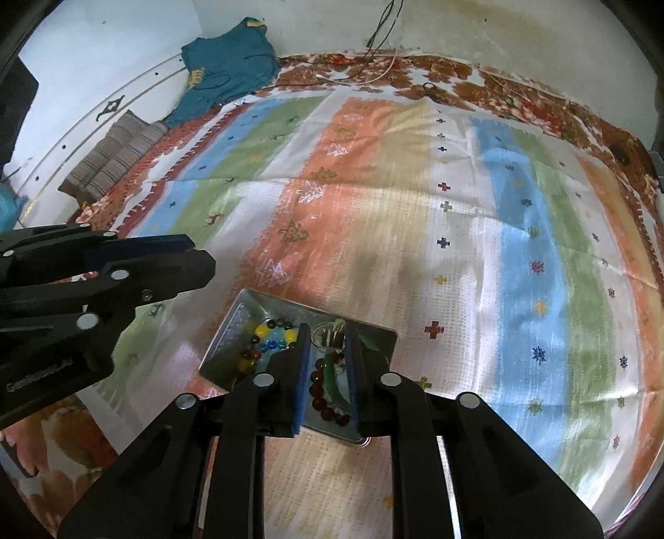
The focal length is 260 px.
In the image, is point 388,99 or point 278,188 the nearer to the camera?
point 278,188

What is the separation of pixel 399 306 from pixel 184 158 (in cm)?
58.4

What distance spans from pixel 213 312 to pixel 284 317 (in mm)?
93

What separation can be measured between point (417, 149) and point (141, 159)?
29.56 inches

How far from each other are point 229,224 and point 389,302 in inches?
9.59

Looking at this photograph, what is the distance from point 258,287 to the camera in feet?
0.943

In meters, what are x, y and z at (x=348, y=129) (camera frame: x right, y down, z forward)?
(0.035, -0.284, 0.455)

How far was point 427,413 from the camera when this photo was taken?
0.200 feet

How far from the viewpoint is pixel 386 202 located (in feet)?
1.084

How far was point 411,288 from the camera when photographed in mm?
268

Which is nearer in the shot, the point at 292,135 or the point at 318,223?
the point at 318,223

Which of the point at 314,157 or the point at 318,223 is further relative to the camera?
the point at 314,157

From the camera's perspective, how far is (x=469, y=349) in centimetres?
21.4

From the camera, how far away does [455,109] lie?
503 millimetres

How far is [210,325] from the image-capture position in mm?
259

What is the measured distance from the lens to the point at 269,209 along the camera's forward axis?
1.170ft

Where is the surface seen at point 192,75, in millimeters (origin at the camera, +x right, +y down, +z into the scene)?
(-564, -795, 688)

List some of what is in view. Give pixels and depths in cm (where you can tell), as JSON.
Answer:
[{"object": "shiny metal tray", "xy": [244, 309], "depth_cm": 22.2}, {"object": "small gold ornament", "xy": [332, 332]}, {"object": "green bangle", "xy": [332, 373]}]
